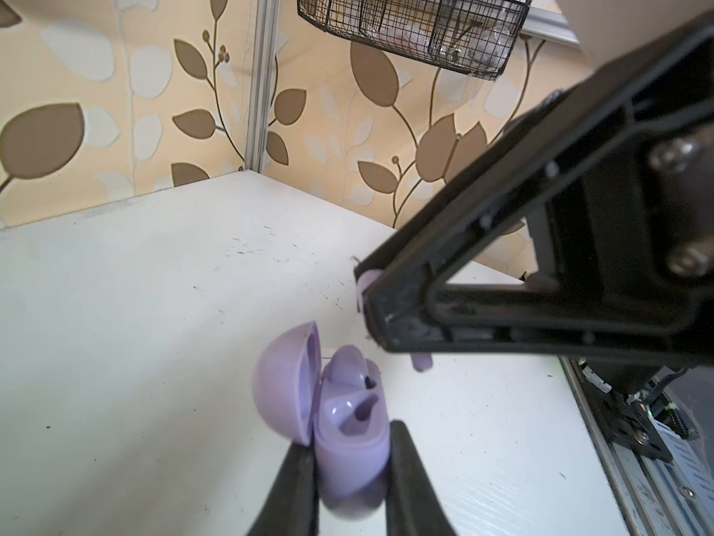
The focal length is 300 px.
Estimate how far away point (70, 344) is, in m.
0.260
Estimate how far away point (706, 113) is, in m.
0.054
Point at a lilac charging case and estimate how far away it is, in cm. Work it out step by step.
Location: (328, 408)
Endpoints: (279, 336), (385, 482)
Size in the image = √((385 - 279)² + (482 - 336)²) = 180 px
Actual size ≈ 4.9 cm
Distance from the camera = focal length × actual size / size in the image = 300 × 4.9 / 180 = 8.2 cm
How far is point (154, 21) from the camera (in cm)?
45.9
